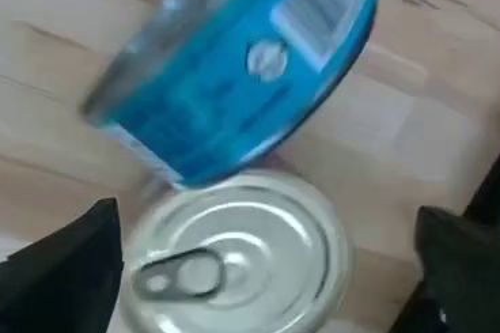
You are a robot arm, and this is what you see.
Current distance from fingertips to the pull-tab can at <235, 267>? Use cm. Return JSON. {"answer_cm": 5.0}
